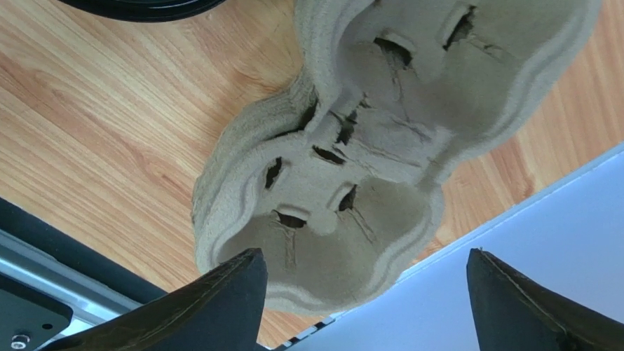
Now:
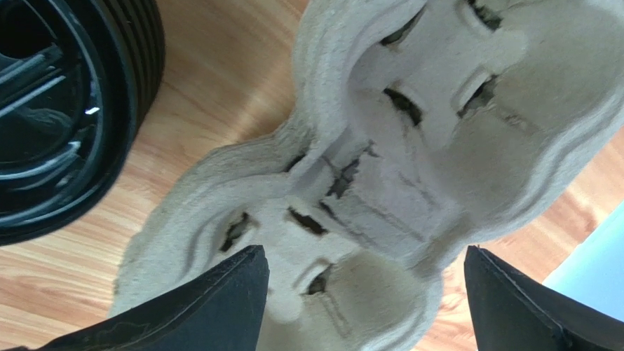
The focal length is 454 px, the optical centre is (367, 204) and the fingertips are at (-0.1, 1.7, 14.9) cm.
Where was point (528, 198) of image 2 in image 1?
[507, 117]
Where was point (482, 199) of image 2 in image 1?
[469, 121]
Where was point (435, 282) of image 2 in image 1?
[436, 195]
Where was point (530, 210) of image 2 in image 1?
[509, 127]
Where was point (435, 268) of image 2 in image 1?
[434, 184]
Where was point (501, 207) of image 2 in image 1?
[485, 127]
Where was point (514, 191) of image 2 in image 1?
[495, 112]
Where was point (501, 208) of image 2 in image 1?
[485, 128]
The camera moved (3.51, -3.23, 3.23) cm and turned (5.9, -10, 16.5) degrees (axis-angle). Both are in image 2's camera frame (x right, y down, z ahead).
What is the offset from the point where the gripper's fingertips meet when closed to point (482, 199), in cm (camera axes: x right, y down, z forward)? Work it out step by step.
In image 1: (469, 121)
Lens distortion: small
Without the rotation = (469, 121) rotated by (-5.9, 10, -16.5) degrees = (530, 127)
Disparity in y = 127 - 199 = -72 px
Pixels from centre = 127 - 204 = -77 px
Depth = (focal length * move down - pixels from centre * move ahead) / disparity = (454 * (-3.23) - (-77) * 3.23) / (-72) = (-1466.42 - (-248.71)) / (-72) = -1217.71 / (-72) = 16.9 cm
Right of the camera = (x - centre x) * depth / focal length = (482 - 367) * 16.9 / 454 = 4.3 cm
Down from the camera = (y - centre y) * depth / focal length = (199 - 204) * 16.9 / 454 = -0.2 cm
From the fingertips = (right, down, depth) - fingertips = (4.3, -0.2, 16.9) - (-0.1, 1.7, 14.9) = (4.4, -1.9, 2.0) cm
Would the fingertips close on that exact spot? no
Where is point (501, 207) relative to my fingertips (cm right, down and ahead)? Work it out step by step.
In image 1: (485, 127)
Lens distortion: small
Without the rotation = (485, 127) rotated by (-5.9, 10, -16.5) degrees = (549, 128)
Disparity in y = 128 - 207 = -79 px
Pixels from centre = 128 - 204 = -76 px
Depth = (focal length * move down - pixels from centre * move ahead) / disparity = (454 * (-3.23) - (-76) * 3.23) / (-79) = (-1466.42 - (-245.48)) / (-79) = -1220.94 / (-79) = 15.5 cm
Right of the camera = (x - centre x) * depth / focal length = (501 - 367) * 15.5 / 454 = 4.6 cm
Down from the camera = (y - centre y) * depth / focal length = (207 - 204) * 15.5 / 454 = 0.1 cm
From the fingertips = (right, down, depth) - fingertips = (4.6, 0.1, 15.5) - (-0.1, 1.7, 14.9) = (4.7, -1.6, 0.6) cm
Would the fingertips close on that exact spot? no
